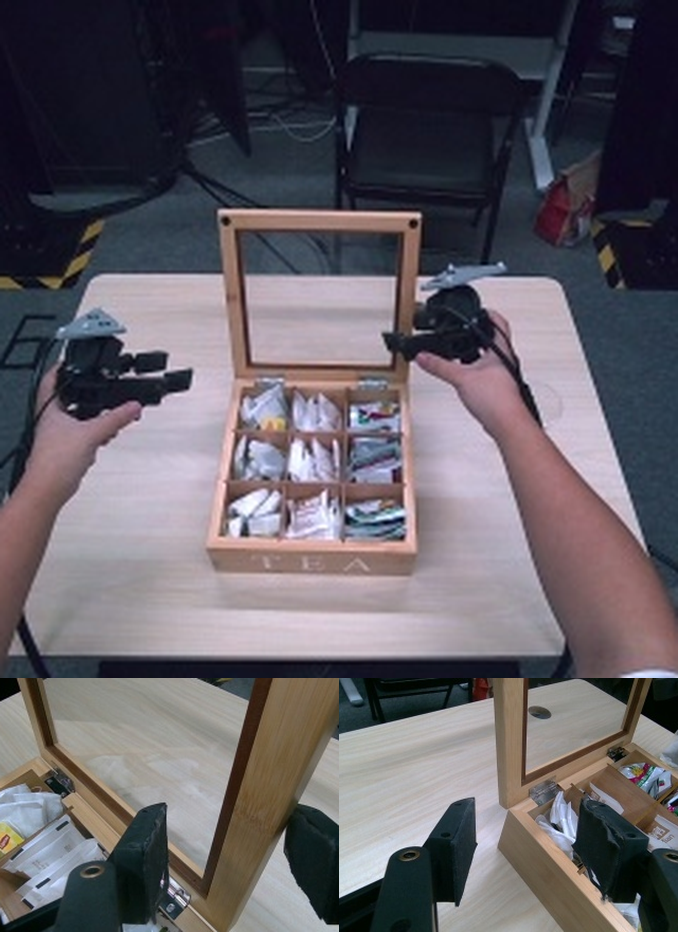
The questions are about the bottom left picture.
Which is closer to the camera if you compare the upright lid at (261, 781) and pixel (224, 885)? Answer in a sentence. In the comparison between the upright lid at (261, 781) and pixel (224, 885), the closer to the camera is the upright lid at (261, 781).
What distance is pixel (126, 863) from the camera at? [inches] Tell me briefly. The camera is separated from pixel (126, 863) by 2.8 in.
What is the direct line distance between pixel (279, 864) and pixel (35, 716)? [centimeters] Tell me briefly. The Euclidean distance from pixel (279, 864) to pixel (35, 716) measures 24.7 cm.
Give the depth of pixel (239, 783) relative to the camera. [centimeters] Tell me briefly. From the lens, pixel (239, 783) is about 8.1 cm away.
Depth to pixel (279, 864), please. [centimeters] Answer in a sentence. From where the picture was taken, pixel (279, 864) is about 24.1 cm away.
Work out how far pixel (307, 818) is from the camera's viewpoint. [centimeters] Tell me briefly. The range from the camera to pixel (307, 818) is 7.9 cm.
